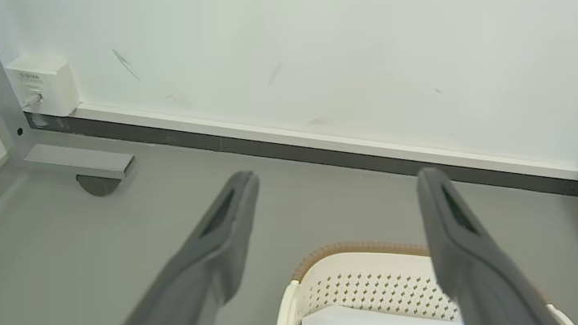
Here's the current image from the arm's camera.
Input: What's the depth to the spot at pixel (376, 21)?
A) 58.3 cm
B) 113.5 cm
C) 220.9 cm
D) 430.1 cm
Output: A)
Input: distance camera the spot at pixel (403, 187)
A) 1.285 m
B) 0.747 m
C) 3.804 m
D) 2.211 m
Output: B)
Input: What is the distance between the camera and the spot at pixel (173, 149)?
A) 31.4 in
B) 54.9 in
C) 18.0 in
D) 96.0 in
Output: A)
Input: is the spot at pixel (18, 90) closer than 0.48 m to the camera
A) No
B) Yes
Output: A)
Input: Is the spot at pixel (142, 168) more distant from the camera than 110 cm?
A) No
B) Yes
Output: A)
